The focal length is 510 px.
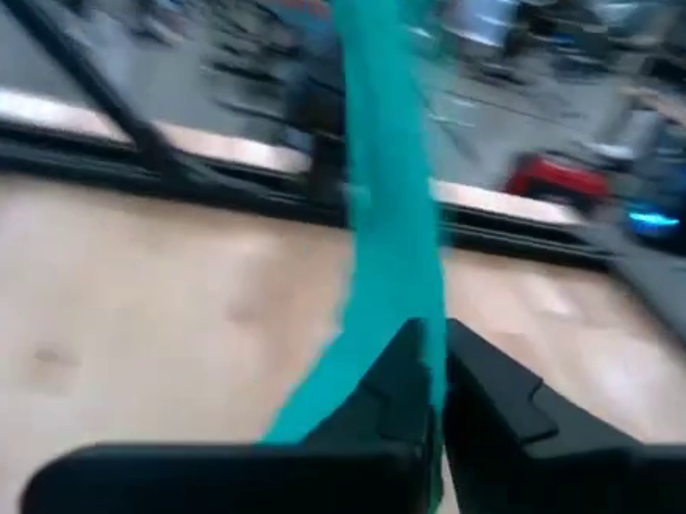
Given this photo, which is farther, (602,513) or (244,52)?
(244,52)

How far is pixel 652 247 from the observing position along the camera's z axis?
304.4 centimetres

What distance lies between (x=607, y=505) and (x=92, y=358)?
328mm

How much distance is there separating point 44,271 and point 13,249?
34 millimetres

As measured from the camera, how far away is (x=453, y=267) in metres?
0.520

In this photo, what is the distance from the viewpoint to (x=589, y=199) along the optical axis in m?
2.489

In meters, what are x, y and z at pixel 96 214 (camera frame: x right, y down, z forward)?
(-0.207, -0.035, 0.442)

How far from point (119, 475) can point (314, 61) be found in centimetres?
46.0

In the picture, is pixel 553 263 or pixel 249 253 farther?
pixel 553 263

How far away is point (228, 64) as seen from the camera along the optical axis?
126.14 inches

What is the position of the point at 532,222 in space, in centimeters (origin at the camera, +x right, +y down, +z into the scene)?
(24.2, -4.4, 63.0)

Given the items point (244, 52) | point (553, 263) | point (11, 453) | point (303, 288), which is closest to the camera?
point (11, 453)

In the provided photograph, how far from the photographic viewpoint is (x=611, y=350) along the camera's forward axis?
18.20 inches

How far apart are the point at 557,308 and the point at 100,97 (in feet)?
1.522

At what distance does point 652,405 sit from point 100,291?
444 millimetres

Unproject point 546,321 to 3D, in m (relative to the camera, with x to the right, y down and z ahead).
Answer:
(0.197, 0.062, 0.477)

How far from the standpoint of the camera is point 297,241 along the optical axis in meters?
0.488

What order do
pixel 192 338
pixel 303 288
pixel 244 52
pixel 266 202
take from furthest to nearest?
pixel 244 52, pixel 266 202, pixel 303 288, pixel 192 338

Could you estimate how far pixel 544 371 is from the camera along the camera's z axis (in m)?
0.413

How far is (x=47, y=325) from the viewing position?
32.9cm

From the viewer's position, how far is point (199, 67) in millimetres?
3321

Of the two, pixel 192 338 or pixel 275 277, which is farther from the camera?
pixel 275 277

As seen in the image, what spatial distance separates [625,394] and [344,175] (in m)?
0.325
